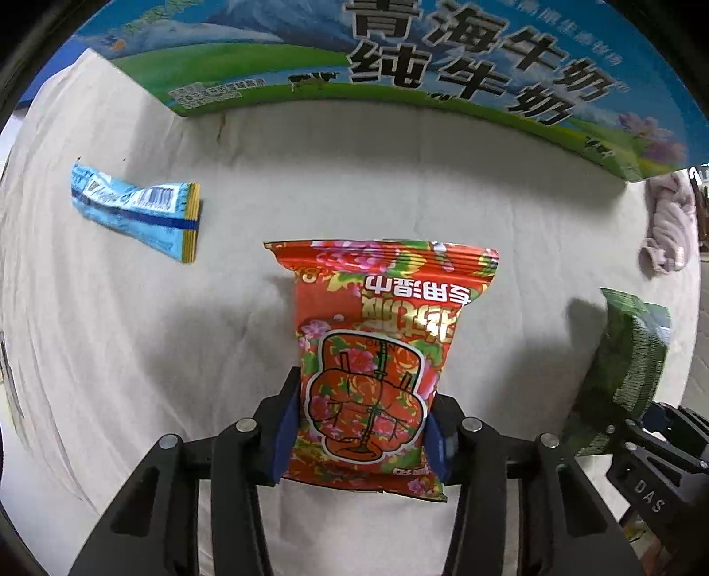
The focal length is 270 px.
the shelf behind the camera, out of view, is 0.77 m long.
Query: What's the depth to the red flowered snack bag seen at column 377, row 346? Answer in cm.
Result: 8.9
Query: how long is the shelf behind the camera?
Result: the shelf is 0.77 m long.
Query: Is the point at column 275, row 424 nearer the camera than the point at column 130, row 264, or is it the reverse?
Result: point at column 275, row 424
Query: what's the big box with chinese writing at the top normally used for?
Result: packaging milk
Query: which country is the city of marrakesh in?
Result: morocco
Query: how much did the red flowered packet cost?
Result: can't tell from the photo
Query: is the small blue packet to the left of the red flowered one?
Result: yes, the blue packet is to the left of the red one.
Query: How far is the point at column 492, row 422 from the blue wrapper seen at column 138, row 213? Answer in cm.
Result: 23.2
